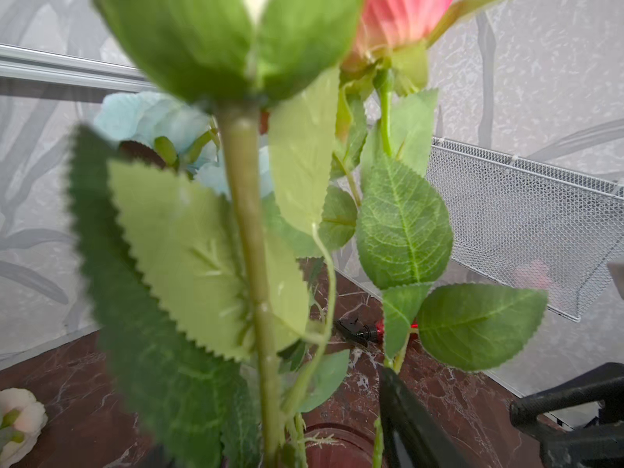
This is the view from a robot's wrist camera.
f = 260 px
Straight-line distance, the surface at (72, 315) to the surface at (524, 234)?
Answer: 82cm
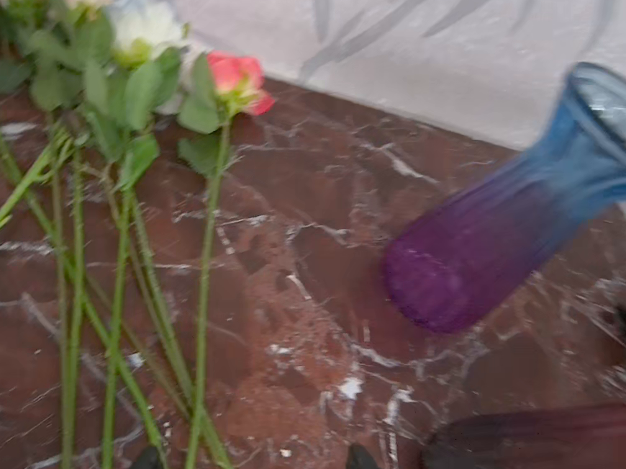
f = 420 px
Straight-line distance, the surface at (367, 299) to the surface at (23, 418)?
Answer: 29cm
